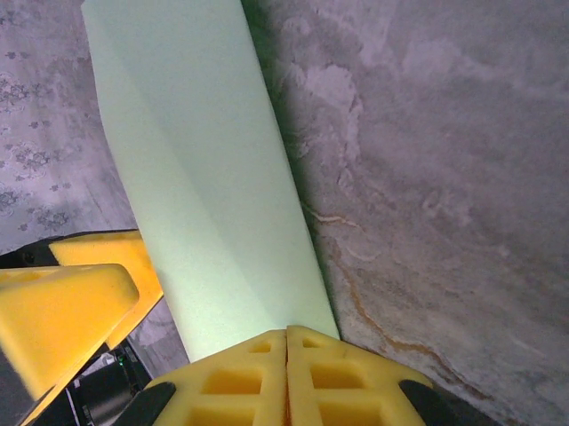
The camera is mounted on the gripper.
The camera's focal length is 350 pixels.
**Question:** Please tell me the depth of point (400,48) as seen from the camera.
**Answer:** ~5.1 cm.

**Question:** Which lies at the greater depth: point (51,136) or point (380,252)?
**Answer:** Point (51,136).

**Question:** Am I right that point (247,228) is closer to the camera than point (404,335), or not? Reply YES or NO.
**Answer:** NO.

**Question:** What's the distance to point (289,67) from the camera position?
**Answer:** ~7.0 cm.

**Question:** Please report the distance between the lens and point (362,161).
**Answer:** ~6.2 cm.

